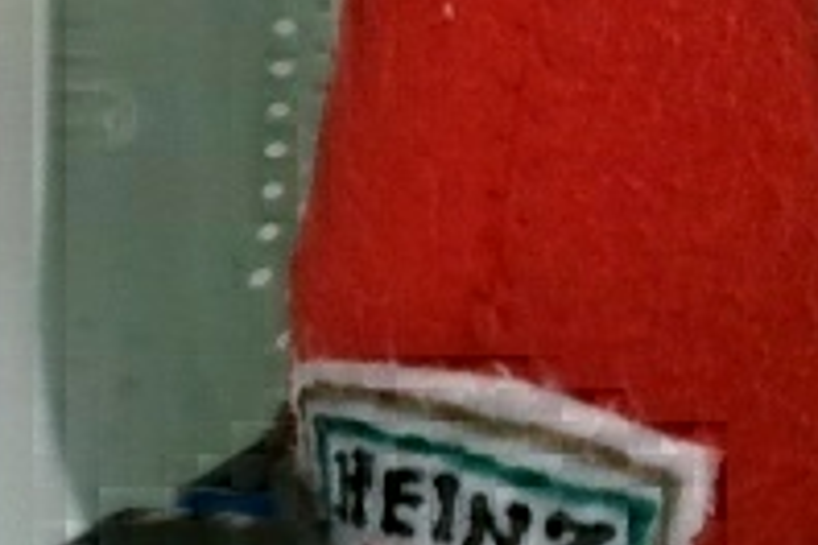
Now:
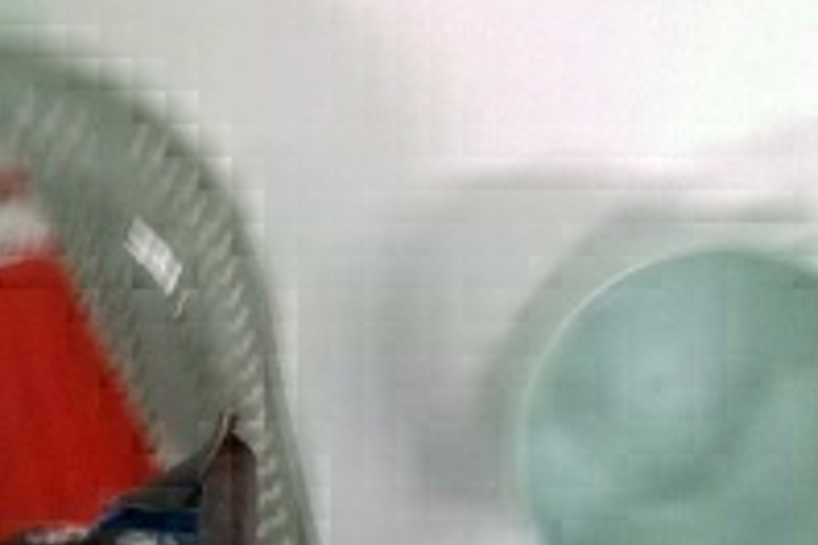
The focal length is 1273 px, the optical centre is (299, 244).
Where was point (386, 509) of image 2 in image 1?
out of view
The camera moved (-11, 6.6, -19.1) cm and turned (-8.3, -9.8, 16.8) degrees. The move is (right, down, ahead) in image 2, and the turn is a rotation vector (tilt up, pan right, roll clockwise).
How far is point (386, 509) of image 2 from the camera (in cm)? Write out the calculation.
Same point in image 1: out of view, so can't triangulate
Estimated depth ≈ 41.7 cm
